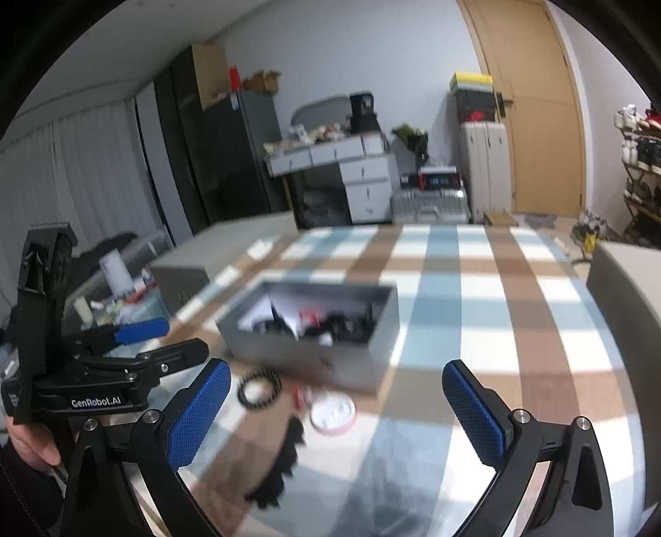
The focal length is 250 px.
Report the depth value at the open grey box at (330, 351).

Roughly 202 millimetres from the viewpoint.

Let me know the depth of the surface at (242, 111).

Estimated at 1584 millimetres.

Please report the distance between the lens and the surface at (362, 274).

Estimated at 425 millimetres.

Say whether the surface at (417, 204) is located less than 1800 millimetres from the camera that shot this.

Yep

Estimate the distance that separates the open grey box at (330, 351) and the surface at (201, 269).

Estimated: 442 millimetres.

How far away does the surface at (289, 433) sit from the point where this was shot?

That's 197 millimetres.

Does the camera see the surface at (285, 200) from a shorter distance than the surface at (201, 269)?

Nope

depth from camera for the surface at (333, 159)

I'd say 1620 millimetres.

